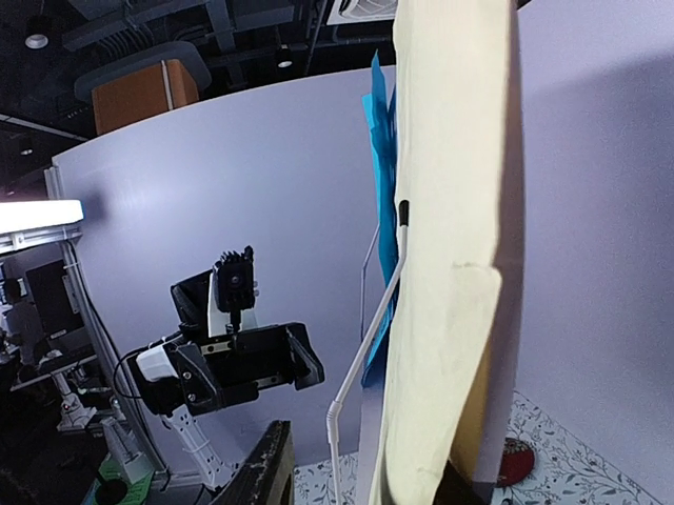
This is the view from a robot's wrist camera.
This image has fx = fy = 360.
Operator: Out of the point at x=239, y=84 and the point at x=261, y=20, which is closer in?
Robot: The point at x=261, y=20
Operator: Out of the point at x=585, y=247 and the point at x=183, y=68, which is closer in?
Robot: The point at x=585, y=247
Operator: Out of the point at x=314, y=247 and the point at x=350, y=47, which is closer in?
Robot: The point at x=314, y=247
